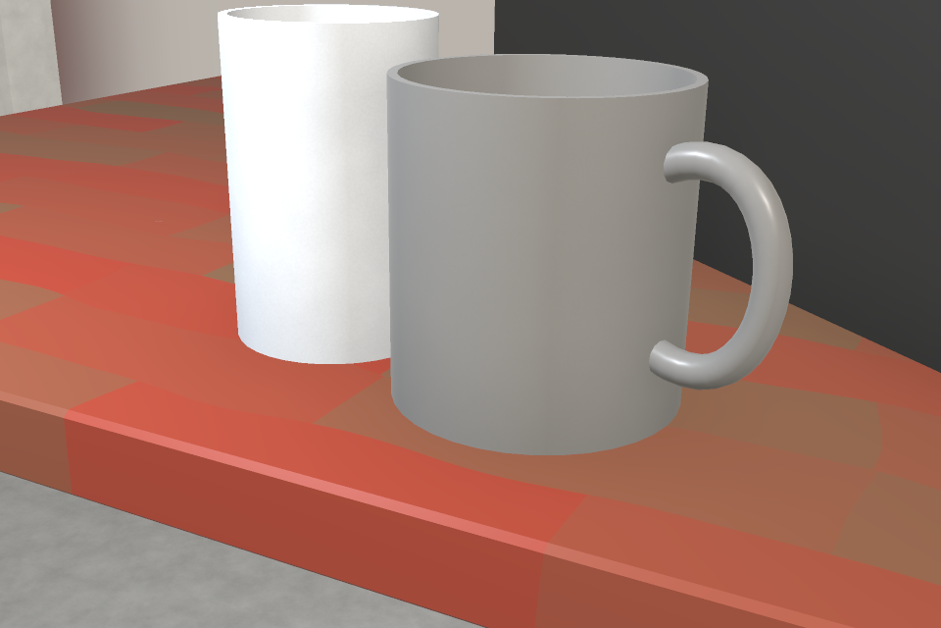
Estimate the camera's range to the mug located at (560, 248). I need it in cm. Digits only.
28.4

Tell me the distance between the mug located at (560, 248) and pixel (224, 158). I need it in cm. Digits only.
42.7

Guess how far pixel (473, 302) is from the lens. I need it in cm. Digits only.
29.4

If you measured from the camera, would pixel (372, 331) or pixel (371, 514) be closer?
pixel (371, 514)

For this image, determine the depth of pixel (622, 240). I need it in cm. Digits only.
28.7

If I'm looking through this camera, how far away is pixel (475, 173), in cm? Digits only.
28.1

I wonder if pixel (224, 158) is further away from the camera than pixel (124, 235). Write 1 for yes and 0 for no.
1

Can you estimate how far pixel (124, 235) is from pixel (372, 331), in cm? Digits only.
19.5

